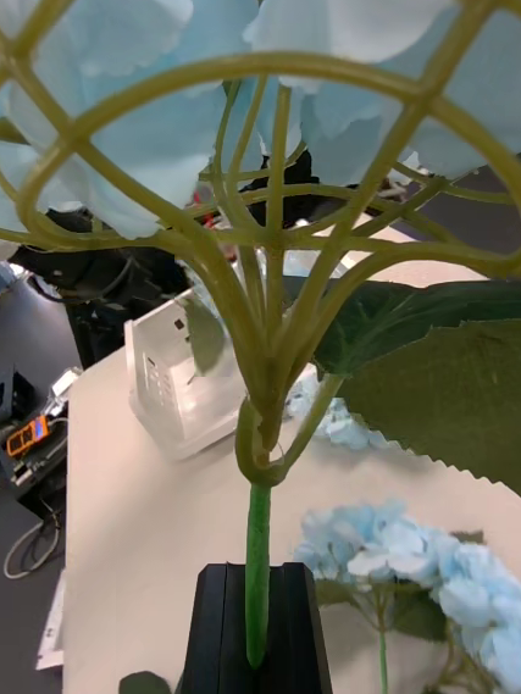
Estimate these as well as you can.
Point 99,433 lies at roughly eight hundred fifty-four millimetres from the camera.
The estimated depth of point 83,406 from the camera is nine hundred forty-five millimetres.
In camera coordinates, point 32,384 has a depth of two thousand six hundred fourteen millimetres.
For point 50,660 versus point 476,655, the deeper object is point 50,660.
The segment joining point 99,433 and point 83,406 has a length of one hundred seventeen millimetres.
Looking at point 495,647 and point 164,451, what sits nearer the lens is point 495,647.
